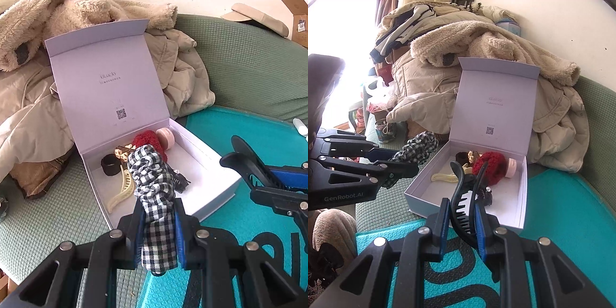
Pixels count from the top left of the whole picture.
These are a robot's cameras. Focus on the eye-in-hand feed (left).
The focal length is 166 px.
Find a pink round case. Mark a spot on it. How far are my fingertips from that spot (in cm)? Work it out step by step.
Where the fingertips would meet: pixel (158, 200), depth: about 13.1 cm
Pink round case: pixel (167, 138), depth: about 36.0 cm
Forward = object depth - fingertip depth = 36.0 - 13.1 = 22.9 cm
Right of the fingertips: about 1.9 cm
Down from the fingertips: about -7.7 cm
Distance = sqrt(forward^2 + right^2 + down^2) = sqrt(22.9^2 + 1.9^2 + (-7.7)^2) = 24.2 cm
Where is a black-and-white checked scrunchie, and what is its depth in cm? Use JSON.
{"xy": [153, 183], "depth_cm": 11.2}
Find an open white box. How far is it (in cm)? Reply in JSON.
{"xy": [215, 183], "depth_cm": 32.2}
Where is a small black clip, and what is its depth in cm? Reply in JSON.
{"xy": [180, 180], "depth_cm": 29.8}
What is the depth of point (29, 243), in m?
0.223
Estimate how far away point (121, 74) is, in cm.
32.3
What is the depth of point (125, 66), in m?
0.323
